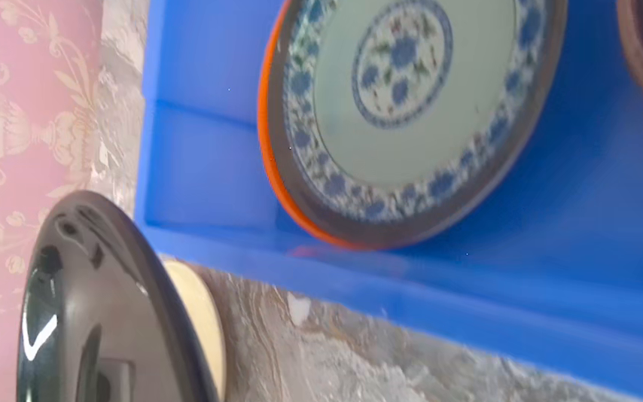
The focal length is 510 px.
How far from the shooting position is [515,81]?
0.21 metres

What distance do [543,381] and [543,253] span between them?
0.05 m

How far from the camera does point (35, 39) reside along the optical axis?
0.61 meters

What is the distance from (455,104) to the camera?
0.756 feet

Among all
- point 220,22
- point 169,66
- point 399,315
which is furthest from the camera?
point 220,22

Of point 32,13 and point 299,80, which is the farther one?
point 32,13

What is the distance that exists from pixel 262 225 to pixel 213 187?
0.04 m

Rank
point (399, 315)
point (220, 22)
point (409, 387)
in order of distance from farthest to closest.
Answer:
point (220, 22), point (409, 387), point (399, 315)

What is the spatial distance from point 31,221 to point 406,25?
1.790ft

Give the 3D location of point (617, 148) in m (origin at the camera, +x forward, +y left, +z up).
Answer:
(0.207, -0.103, 0.016)

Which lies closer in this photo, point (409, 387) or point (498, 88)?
point (498, 88)

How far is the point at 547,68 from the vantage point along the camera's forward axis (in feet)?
0.64

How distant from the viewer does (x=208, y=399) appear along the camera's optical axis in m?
0.08

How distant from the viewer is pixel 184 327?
0.281 feet

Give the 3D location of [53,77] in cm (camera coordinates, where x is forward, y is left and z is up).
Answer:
(62.3, 34.7, 14.9)

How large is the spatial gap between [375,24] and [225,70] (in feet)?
0.30

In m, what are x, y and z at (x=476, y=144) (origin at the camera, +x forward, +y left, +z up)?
(0.219, -0.059, 0.019)

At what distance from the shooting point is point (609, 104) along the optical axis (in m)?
0.21

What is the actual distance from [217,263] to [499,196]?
0.403ft

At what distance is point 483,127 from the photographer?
219 mm

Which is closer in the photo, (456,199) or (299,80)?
(456,199)

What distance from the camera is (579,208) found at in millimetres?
213

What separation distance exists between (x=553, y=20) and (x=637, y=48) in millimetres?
27
